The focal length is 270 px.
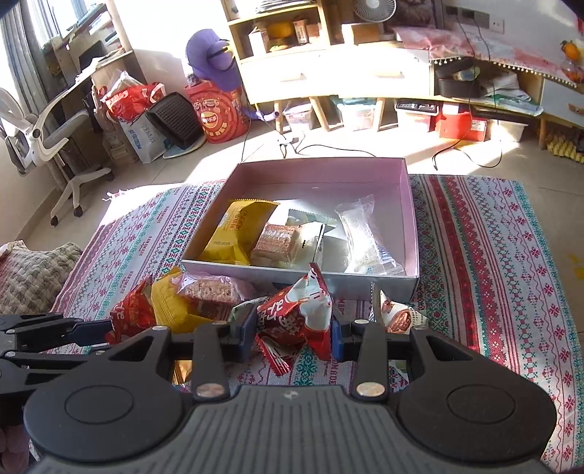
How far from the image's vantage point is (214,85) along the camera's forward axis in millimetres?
1067

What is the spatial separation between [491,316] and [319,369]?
0.183 meters

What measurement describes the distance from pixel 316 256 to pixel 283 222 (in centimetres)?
6.8

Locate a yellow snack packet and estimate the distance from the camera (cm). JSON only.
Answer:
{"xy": [234, 230], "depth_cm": 30.0}

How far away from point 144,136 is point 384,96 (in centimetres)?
124.4

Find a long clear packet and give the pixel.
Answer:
(361, 233)

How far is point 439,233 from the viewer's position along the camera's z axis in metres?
0.297

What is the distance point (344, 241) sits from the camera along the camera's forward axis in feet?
1.031

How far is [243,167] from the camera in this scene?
0.406m

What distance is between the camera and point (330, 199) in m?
0.370

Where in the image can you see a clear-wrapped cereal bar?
(210, 290)

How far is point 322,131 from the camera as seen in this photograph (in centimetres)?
115.9

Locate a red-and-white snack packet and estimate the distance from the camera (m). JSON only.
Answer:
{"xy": [298, 310], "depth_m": 0.124}

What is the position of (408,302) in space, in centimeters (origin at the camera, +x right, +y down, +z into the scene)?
(11.9, 5.4, 24.9)

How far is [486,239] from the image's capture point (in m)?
0.274

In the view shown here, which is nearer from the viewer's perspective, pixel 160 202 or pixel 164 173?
pixel 160 202

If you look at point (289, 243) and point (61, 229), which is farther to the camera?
point (61, 229)

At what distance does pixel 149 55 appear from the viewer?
3.802 ft

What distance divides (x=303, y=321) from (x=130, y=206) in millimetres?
511

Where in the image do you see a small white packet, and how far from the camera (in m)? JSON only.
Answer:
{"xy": [396, 315], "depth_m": 0.198}

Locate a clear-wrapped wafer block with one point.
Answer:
(279, 239)

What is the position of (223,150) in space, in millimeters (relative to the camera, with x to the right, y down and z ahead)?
(-327, -479, 1248)

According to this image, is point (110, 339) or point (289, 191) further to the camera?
point (289, 191)
